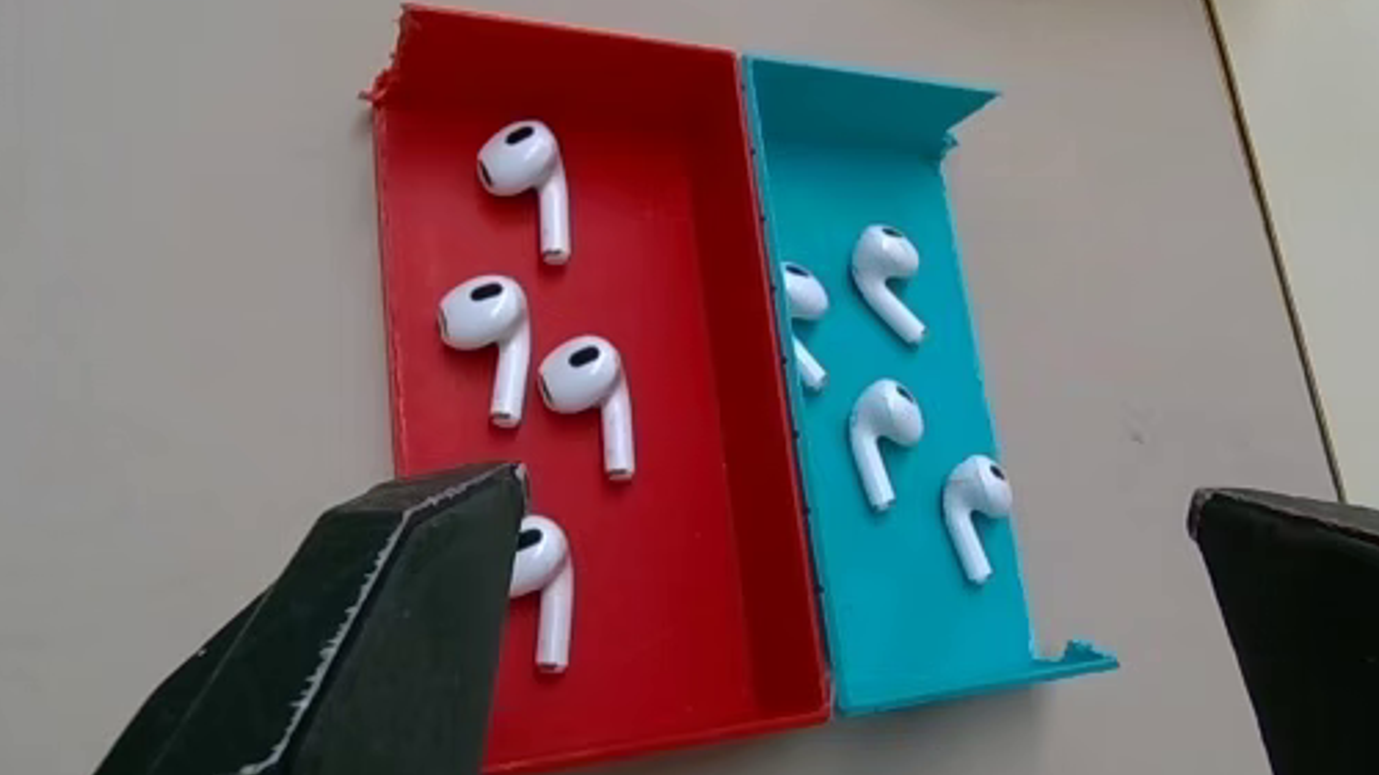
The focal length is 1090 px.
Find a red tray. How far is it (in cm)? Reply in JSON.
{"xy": [693, 649], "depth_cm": 21.9}
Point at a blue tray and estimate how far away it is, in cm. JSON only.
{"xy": [848, 139], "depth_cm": 26.7}
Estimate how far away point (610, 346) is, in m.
0.220
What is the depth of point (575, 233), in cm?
23.5
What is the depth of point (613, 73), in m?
0.228
